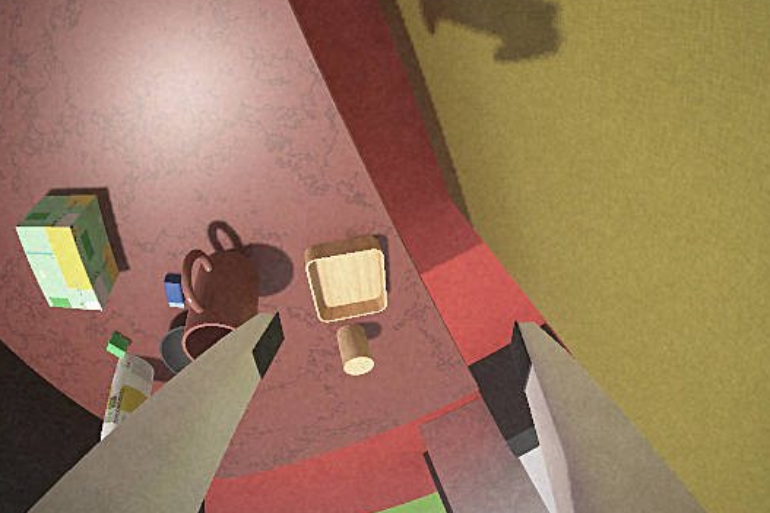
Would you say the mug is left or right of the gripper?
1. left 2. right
1.
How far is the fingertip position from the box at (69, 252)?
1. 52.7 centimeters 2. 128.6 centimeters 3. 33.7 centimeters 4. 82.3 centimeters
3.
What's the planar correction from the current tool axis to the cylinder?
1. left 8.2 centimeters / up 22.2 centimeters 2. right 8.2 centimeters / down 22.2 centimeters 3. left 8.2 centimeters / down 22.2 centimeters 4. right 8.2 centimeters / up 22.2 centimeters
3.
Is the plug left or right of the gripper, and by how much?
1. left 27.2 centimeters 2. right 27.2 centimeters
1.
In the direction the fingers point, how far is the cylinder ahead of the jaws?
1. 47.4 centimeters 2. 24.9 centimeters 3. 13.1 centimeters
2.
